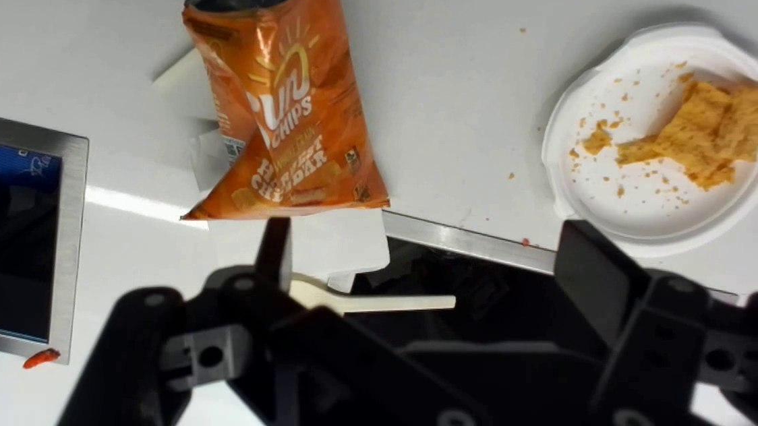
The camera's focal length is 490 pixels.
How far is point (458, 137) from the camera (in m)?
0.330
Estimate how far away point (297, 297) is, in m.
0.364
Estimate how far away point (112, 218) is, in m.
0.358
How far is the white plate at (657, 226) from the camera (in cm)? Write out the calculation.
True size ~ 14.8 cm
Edges: (650, 28), (650, 256)
Size in pixels = 256 - 28 = 228 px
Distance from the camera = focal length * true size / size in pixels = 490 * 14.8 / 228 = 31.8 cm
